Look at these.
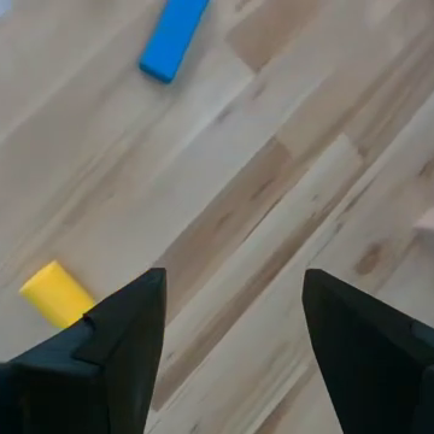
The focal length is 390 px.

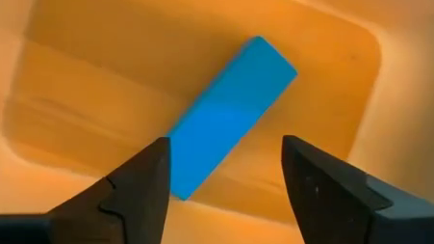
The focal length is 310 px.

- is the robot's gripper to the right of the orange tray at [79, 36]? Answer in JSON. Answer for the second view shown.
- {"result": true}
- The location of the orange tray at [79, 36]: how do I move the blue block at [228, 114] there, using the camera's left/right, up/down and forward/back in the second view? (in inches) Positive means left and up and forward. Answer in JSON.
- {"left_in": 2.6, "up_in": 1.4, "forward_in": 0.1}
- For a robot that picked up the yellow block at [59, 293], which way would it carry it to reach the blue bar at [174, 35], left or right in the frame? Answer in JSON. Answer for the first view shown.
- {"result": "right"}
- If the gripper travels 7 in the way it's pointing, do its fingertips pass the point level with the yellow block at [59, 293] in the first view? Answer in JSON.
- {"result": true}
